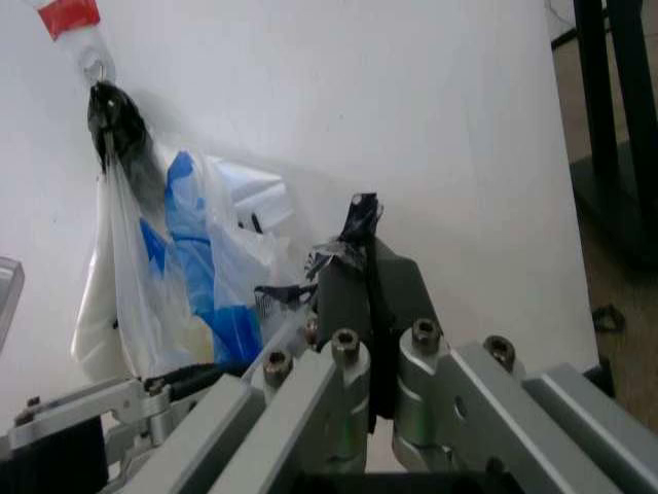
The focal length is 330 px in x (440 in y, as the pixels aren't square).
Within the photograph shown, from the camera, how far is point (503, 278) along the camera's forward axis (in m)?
0.475

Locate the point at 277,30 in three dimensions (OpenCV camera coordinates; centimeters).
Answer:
(-5.5, -19.2, 38.5)

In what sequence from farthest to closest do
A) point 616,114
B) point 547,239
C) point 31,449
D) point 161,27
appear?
1. point 616,114
2. point 547,239
3. point 161,27
4. point 31,449

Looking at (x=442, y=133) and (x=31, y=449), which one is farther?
(x=442, y=133)

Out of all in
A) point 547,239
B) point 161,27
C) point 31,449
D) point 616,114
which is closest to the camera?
point 31,449

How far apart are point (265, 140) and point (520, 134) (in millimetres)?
330

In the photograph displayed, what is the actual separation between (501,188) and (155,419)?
1.469 ft

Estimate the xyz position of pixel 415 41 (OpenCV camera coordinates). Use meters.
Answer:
(0.110, -0.189, 0.398)

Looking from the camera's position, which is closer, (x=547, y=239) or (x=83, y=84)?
(x=83, y=84)

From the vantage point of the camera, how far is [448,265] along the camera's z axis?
1.523ft

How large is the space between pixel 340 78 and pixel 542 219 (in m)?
0.315

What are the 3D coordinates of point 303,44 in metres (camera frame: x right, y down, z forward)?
(-0.024, -0.182, 0.390)

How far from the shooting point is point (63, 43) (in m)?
0.371

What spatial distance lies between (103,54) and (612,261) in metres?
0.975

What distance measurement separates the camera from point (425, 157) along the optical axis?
0.430m

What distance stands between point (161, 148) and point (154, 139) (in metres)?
0.011

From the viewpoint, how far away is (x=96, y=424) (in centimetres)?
14.5

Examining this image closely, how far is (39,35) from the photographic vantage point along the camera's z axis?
0.368 metres

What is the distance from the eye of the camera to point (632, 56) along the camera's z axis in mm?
640

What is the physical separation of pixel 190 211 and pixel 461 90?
1.110 feet

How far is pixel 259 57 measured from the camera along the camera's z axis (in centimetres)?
39.0

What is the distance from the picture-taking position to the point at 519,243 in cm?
46.5
